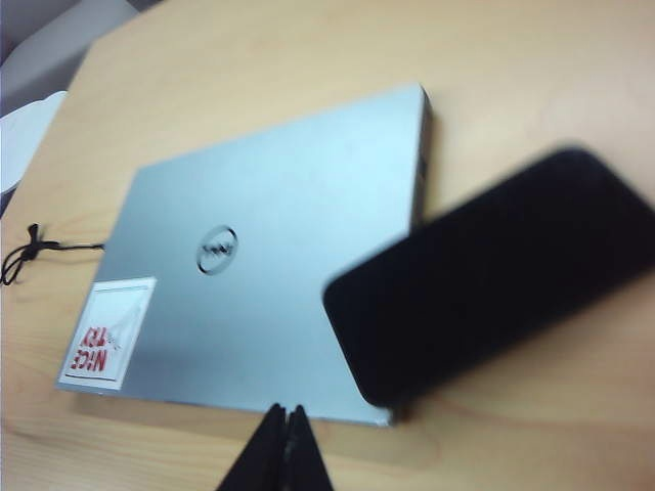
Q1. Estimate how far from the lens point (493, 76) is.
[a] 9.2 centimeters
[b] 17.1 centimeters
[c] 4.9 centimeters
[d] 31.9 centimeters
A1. d

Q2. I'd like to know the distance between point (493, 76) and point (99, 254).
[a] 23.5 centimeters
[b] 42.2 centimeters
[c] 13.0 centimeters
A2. b

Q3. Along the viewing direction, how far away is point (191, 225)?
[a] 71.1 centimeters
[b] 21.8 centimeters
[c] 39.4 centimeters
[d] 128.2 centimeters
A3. c

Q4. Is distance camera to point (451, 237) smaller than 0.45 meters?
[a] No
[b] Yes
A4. b

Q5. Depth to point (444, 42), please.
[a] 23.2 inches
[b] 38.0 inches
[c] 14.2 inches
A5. c

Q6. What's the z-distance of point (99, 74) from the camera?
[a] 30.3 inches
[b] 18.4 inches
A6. a

